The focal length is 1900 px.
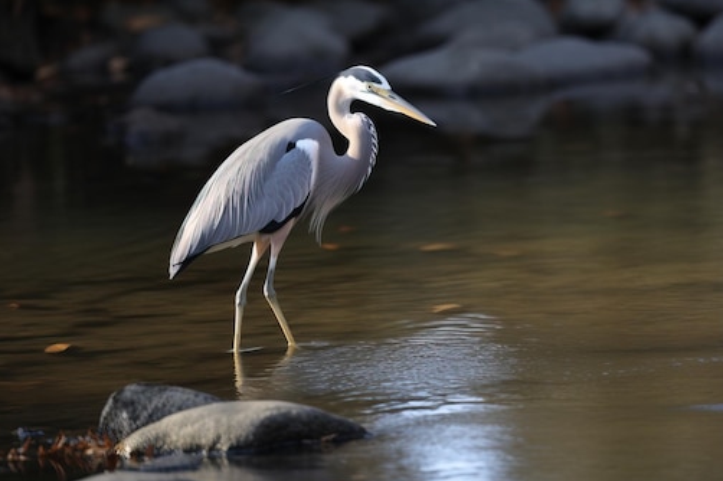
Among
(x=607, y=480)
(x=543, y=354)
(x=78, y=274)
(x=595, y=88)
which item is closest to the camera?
(x=607, y=480)

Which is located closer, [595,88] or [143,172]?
[143,172]

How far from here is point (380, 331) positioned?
823 centimetres

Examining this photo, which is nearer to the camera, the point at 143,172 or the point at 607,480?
the point at 607,480

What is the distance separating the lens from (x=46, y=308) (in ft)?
30.1

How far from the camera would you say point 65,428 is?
6764 mm

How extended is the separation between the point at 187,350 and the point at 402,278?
1.66 metres

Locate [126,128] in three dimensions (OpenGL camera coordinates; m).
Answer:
(-2.13, 1.01, -17.23)

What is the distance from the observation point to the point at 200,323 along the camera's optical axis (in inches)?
342

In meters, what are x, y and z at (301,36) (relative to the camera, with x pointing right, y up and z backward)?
(-0.67, 2.30, -21.48)

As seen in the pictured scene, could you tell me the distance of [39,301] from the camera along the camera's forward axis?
9336 millimetres

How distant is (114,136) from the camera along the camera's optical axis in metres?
17.0

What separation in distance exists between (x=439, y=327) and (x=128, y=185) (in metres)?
5.82

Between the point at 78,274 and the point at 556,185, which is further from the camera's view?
the point at 556,185

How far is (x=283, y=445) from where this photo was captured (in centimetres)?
629

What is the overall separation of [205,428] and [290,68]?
49.7 ft

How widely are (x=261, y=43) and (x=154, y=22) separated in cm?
207

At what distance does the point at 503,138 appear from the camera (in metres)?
15.4

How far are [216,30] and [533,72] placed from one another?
479 cm

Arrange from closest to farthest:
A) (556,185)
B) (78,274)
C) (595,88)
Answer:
(78,274) → (556,185) → (595,88)

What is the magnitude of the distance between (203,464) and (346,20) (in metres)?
17.2

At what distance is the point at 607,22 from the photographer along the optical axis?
2248cm

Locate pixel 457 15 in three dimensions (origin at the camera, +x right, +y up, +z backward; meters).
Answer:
(1.12, 2.64, -22.31)
